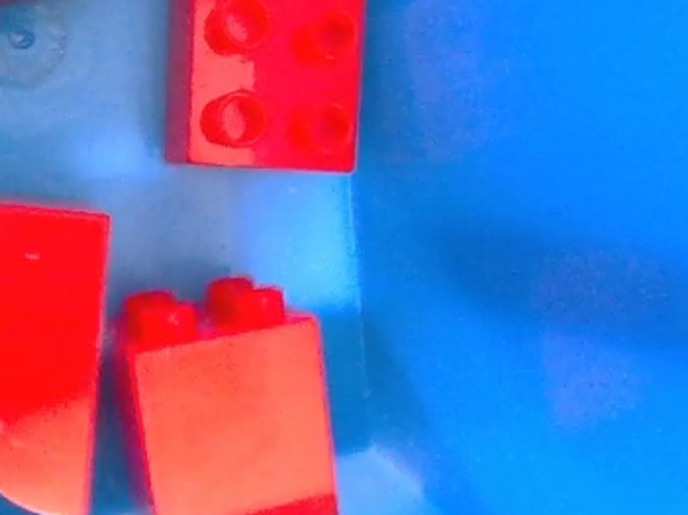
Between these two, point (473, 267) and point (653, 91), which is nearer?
point (653, 91)

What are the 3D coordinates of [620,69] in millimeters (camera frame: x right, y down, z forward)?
(34, -23, 97)

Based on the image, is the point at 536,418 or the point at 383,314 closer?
the point at 536,418

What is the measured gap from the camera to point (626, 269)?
0.331 feet

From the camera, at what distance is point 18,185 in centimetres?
13.5

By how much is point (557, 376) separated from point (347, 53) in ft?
0.210

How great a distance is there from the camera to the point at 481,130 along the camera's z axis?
0.121 metres

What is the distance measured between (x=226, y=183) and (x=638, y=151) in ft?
0.265

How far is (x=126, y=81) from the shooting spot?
0.141m

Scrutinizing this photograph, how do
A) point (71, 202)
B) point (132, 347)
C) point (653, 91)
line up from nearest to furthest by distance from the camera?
1. point (653, 91)
2. point (132, 347)
3. point (71, 202)

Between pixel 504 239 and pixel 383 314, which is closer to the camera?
pixel 504 239

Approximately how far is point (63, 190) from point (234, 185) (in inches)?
1.28

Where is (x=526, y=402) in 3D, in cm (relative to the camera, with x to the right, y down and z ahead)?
(2.9, 2.3, 12.3)

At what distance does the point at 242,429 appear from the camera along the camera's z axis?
12.0cm

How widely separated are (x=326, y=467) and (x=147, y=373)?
34 mm

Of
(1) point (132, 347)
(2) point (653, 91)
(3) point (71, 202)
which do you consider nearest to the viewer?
(2) point (653, 91)

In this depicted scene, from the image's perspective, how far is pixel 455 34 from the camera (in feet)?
0.404

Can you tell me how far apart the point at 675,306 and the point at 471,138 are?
0.140 feet

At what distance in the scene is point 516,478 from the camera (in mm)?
129

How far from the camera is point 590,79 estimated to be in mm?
101

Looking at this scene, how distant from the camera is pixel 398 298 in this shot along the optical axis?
0.151 metres

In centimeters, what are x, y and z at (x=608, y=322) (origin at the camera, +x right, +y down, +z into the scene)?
(3.5, 0.9, 10.5)

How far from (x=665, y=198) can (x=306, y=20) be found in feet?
0.220
